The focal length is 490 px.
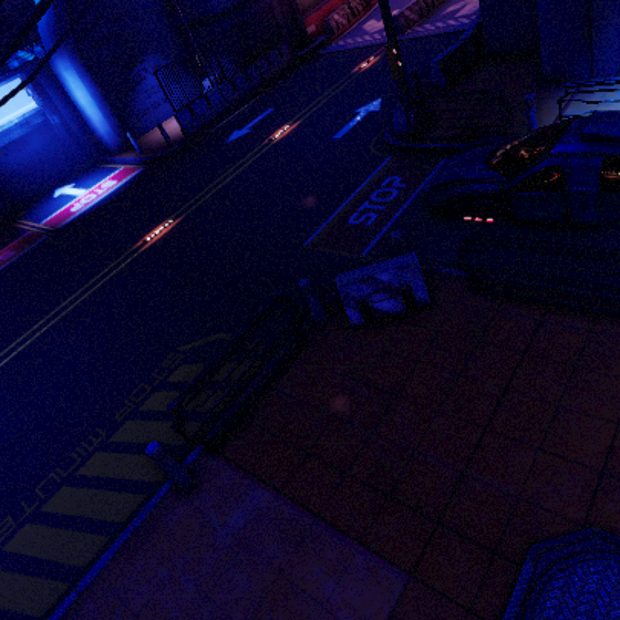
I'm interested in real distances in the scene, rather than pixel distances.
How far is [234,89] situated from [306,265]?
15166mm

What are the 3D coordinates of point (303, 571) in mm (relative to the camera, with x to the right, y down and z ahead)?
(-65, 3155, 6104)

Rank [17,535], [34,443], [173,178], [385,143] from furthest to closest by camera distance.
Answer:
[173,178], [385,143], [34,443], [17,535]

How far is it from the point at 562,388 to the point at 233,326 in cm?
642

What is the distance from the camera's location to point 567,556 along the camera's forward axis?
16.9 ft

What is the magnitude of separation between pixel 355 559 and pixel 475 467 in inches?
72.7

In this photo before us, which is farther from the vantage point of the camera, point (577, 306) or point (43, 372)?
point (43, 372)

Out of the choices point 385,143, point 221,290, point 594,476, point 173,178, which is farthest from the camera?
point 173,178

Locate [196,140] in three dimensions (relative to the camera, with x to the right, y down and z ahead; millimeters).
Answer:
(-4931, -7484, 21232)

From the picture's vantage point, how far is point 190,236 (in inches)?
568

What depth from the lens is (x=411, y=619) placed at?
17.5 ft

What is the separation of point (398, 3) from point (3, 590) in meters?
31.1

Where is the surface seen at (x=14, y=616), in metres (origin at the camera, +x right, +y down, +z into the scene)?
(-4.21, 4.35, 7.34)

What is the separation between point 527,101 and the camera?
35.4 feet

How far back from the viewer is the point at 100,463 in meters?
8.96

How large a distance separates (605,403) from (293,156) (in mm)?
12559

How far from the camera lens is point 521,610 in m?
4.96

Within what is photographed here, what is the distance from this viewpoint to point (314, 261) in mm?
11232

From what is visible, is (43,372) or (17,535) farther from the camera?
(43,372)

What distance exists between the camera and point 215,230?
14165 mm

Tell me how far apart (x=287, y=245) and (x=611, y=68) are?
955 centimetres

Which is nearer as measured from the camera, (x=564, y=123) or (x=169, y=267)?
(x=564, y=123)

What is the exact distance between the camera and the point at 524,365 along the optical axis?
7.06m
